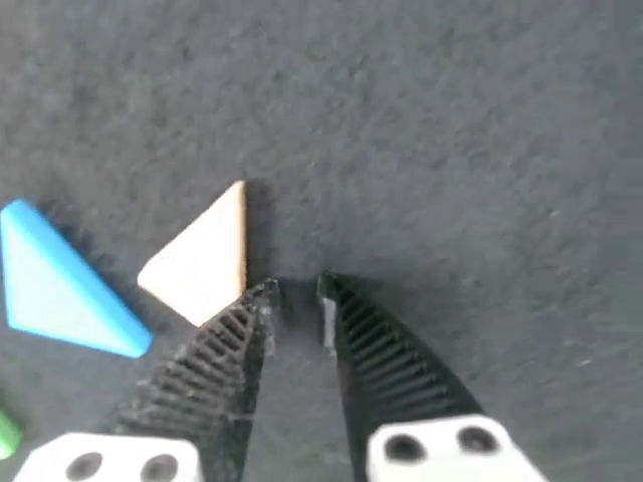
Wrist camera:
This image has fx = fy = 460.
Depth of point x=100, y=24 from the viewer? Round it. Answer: approximately 0.09 m
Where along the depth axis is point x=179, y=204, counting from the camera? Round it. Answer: approximately 0.11 m
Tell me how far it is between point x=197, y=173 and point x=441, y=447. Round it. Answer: approximately 0.08 m
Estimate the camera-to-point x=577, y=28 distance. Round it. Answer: approximately 0.09 m
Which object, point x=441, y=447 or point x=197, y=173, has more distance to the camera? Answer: point x=197, y=173
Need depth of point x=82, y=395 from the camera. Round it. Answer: approximately 0.15 m
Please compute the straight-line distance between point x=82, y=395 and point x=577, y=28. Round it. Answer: approximately 0.17 m
